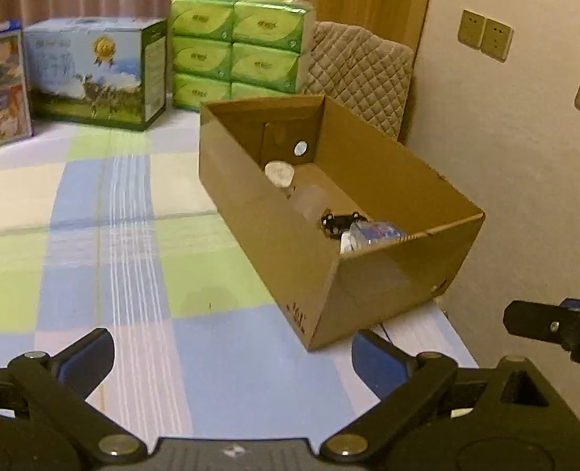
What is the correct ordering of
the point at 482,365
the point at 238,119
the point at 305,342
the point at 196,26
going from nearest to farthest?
the point at 305,342, the point at 238,119, the point at 196,26, the point at 482,365

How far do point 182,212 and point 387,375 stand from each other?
0.453 m

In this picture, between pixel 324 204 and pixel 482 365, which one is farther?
pixel 482 365

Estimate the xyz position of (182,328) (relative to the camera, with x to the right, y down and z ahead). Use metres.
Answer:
(-0.107, 0.094, 0.374)

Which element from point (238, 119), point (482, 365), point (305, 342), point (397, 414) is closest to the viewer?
point (397, 414)

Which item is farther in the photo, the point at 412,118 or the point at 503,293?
the point at 412,118

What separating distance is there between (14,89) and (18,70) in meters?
0.039

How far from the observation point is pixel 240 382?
0.339 meters

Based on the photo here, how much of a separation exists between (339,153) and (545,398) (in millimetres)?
564

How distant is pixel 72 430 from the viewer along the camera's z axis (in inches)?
2.24

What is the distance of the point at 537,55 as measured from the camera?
0.666m

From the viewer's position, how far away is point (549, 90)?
666 mm

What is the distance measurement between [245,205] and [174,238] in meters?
0.110

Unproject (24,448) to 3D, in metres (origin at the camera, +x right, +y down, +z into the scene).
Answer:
(-0.043, 0.037, 0.047)

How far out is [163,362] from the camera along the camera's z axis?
337mm

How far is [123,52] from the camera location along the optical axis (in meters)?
0.572

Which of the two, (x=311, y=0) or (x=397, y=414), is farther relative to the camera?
(x=311, y=0)

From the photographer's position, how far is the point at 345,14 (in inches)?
33.95

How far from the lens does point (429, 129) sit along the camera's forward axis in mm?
1043

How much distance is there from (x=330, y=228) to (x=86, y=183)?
0.368 meters

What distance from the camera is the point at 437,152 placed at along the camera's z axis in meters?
1.032

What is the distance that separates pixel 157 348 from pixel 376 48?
0.875 meters

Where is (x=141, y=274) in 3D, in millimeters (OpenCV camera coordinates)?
(-169, 45, 419)
